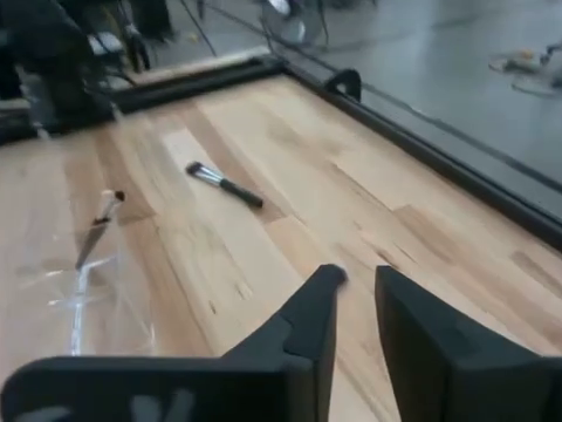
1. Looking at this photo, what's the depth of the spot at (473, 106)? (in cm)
244.2 cm
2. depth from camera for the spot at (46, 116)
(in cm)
59.0 cm
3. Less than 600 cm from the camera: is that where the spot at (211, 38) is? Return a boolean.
True
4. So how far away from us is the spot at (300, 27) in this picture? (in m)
3.262 m
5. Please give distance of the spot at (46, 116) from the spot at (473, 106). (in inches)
100.0 in
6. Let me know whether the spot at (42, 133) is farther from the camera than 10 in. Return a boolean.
True
